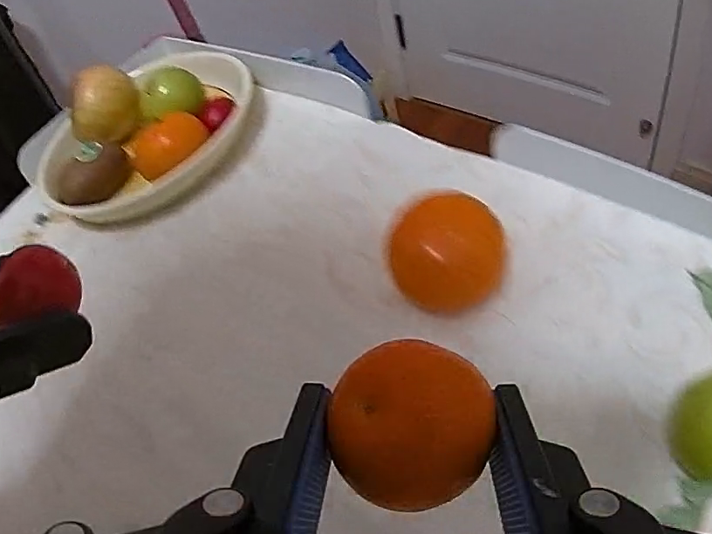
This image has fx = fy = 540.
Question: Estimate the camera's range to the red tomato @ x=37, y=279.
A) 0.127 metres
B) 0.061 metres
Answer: A

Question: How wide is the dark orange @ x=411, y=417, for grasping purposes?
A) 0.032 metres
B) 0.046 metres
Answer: A

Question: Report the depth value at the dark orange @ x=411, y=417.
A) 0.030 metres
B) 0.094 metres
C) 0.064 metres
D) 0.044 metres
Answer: B

